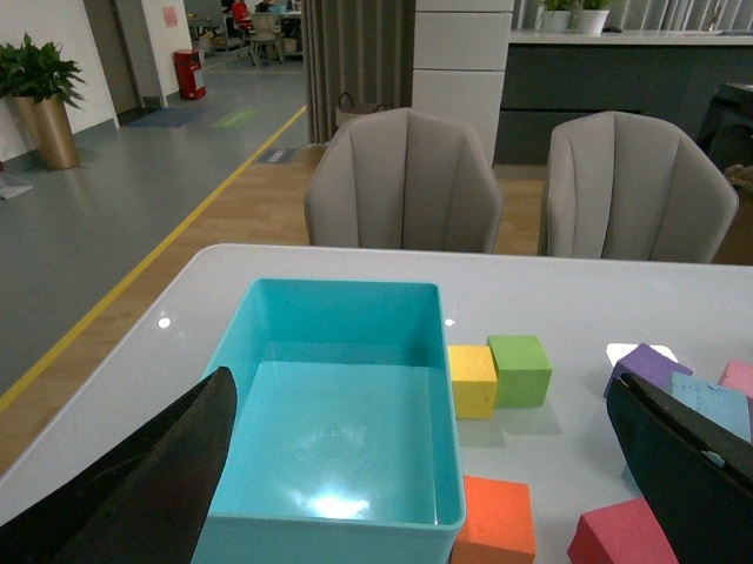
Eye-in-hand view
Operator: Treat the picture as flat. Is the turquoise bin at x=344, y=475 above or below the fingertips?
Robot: below
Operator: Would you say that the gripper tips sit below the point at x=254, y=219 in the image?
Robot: yes
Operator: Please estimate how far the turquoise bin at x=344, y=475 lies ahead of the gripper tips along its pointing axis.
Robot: 9.6 in
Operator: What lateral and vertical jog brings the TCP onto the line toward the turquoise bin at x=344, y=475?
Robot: left by 1.6 in and down by 13.3 in
